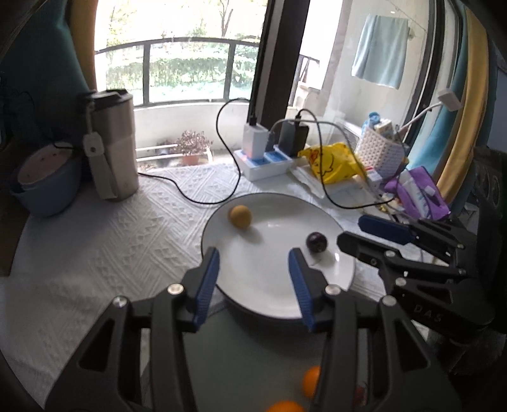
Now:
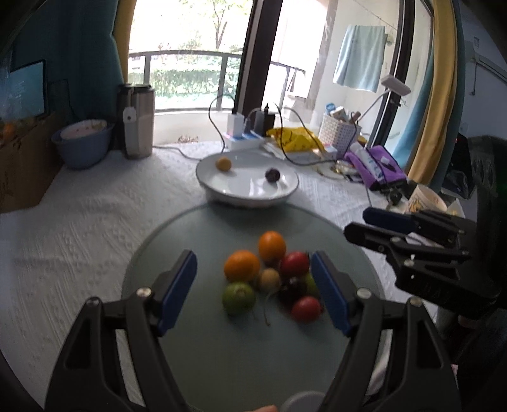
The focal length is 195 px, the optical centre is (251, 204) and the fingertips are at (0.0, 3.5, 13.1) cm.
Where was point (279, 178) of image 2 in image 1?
[326, 249]
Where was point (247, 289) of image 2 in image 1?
out of view
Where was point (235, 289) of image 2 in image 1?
out of view
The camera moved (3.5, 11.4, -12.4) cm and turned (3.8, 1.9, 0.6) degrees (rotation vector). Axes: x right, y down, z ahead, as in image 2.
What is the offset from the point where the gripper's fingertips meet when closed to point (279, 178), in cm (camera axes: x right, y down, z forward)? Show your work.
Same point in image 1: (326, 249)
Lens distortion: small
Without the rotation = (326, 249) rotated by (-3.8, -1.9, -0.6) degrees = (320, 261)
Parallax in y = 261 - 178 = 83 px
Pixels from centre = 261 - 204 = 57 px
Depth = (focal length * move down - pixels from centre * move ahead) / parallax = (195 * 11.4 - 57 * (-12.4)) / 83 = (2223 - (-706.8)) / 83 = 2929.8 / 83 = 35.3 cm
Right of the camera = (x - centre x) * depth / focal length = (279 - 251) * 35.3 / 195 = 5.1 cm
Down from the camera = (y - centre y) * depth / focal length = (178 - 204) * 35.3 / 195 = -4.7 cm
From the fingertips = (right, down, depth) - fingertips = (5.1, -4.7, 35.3) - (0.0, 3.5, 13.1) = (5.1, -8.2, 22.2) cm
Between the fingers? no
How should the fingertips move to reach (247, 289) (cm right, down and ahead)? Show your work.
Same point in image 1: out of view, so can't triangulate
Depth by eye ~ 16.3 cm
Right of the camera ~ -0.4 cm
Down from the camera ~ 7.6 cm
From the fingertips = (right, down, depth) - fingertips = (-0.4, 7.6, 16.3) - (0.0, 3.5, 13.1) = (-0.4, 4.1, 3.2) cm
Between the fingers? no
